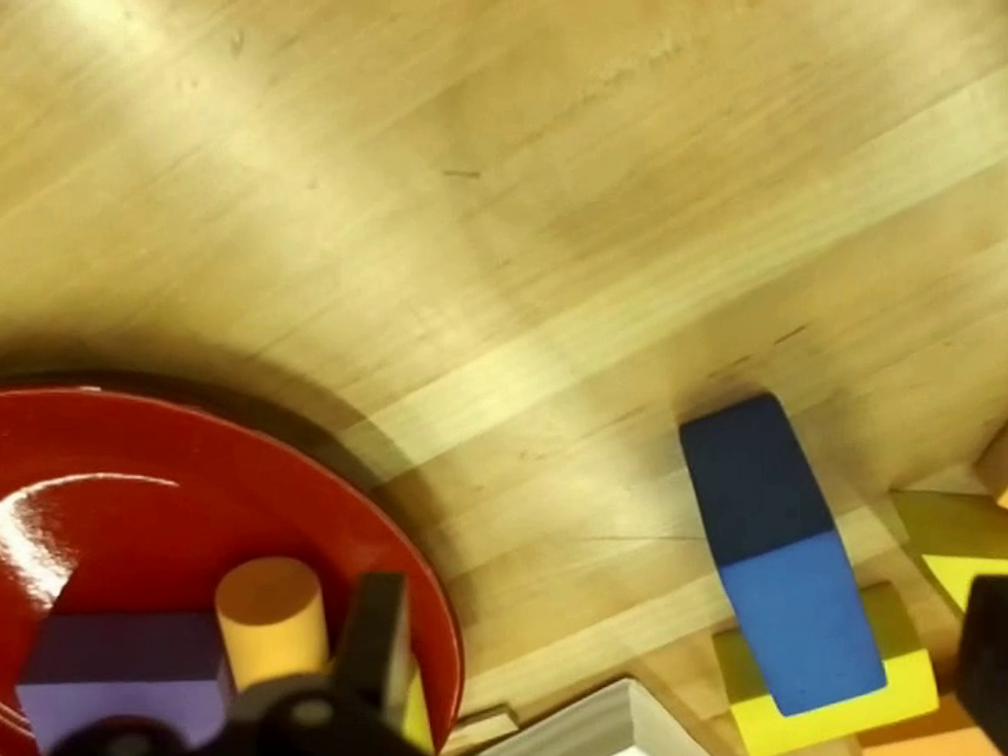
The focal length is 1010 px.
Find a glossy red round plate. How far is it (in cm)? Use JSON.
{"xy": [24, 494], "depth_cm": 35.9}
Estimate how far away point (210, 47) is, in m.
0.274
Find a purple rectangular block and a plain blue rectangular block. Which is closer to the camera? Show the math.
Purple rectangular block: at (116, 664), depth: about 37.4 cm
Plain blue rectangular block: at (790, 588), depth: about 29.8 cm
Depths: 29.8 < 37.4
Closer: plain blue rectangular block
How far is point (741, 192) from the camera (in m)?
0.303
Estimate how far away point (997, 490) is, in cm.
34.9
